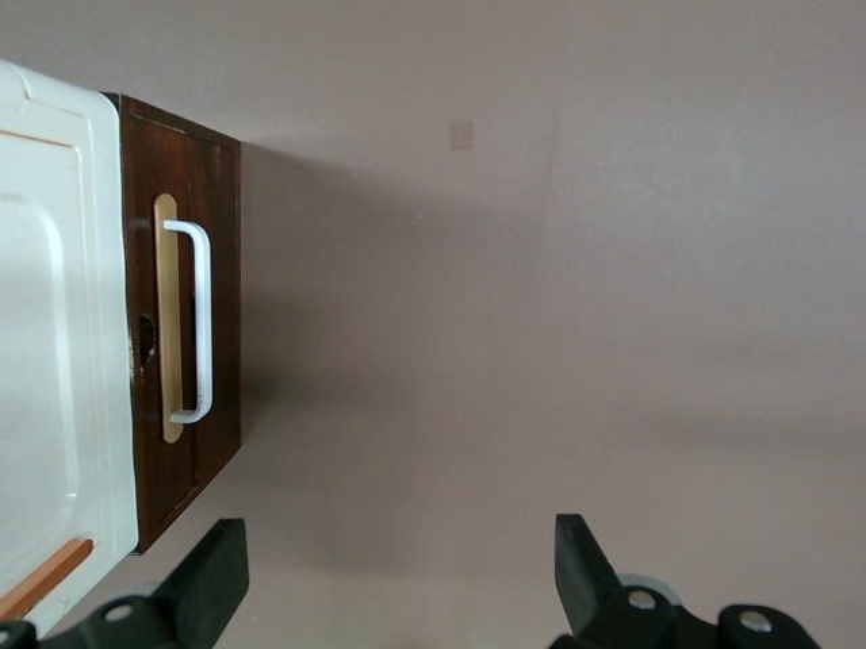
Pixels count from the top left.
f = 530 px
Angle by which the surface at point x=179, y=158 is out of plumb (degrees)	0°
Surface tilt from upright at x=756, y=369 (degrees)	90°
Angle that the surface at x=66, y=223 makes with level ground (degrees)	89°
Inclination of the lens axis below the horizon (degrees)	78°
